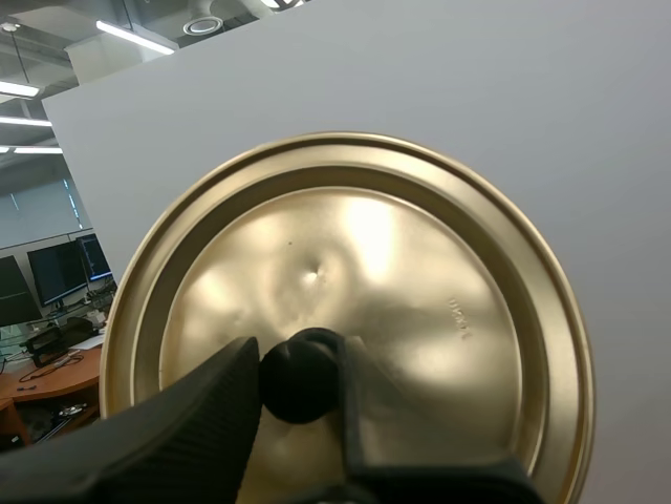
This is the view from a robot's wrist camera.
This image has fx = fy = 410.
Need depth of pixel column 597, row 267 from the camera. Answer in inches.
About 18.9 inches.
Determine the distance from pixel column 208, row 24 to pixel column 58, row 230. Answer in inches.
approx 89.0 inches
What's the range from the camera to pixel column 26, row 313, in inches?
Roughly 98.0 inches.
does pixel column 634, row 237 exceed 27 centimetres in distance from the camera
Yes.
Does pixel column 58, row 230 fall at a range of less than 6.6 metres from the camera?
Yes.
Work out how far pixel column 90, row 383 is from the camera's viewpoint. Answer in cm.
I'd estimate 197.3 centimetres.
